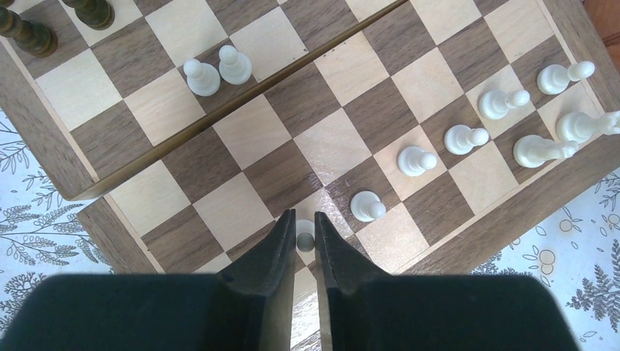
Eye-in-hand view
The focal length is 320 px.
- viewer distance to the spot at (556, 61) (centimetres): 17.3
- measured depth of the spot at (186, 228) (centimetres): 16.0
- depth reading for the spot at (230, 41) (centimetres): 15.9
